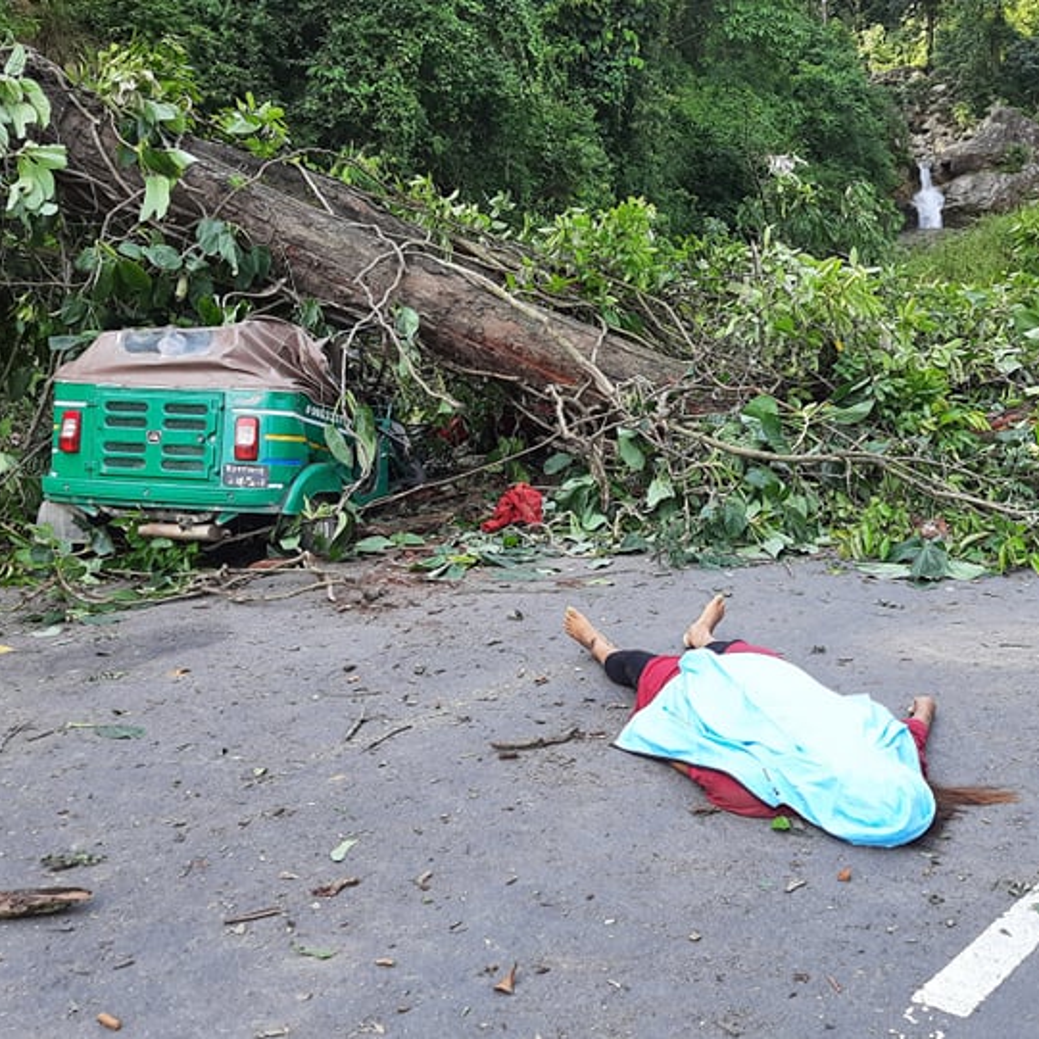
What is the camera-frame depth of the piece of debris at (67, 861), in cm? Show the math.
Edges: (40, 865), (104, 856)
Actual size across the view ≈ 16.6 cm
Size in the image = √((104 - 40)² + (865 - 856)²) = 65 px
Focal length ≈ 1170 px
Distance from the camera = focal length · actual size / size in the image = 1170 · 16.6 / 65 = 298.8 cm
